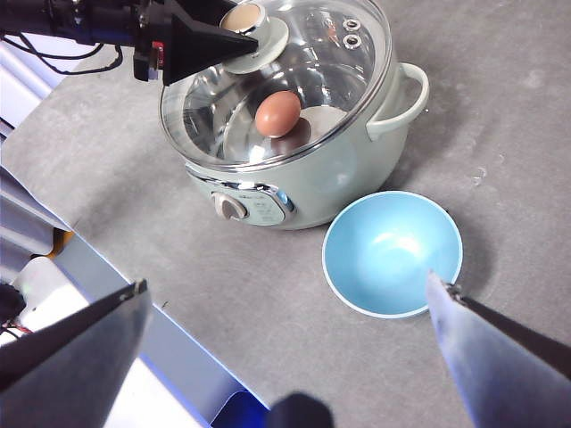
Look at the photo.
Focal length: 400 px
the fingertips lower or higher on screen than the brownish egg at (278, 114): Lower
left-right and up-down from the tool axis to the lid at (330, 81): 4.6cm right, 4.5cm up
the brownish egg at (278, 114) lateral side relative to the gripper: Left
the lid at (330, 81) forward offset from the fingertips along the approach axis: 38.6cm
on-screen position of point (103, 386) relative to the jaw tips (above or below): Below
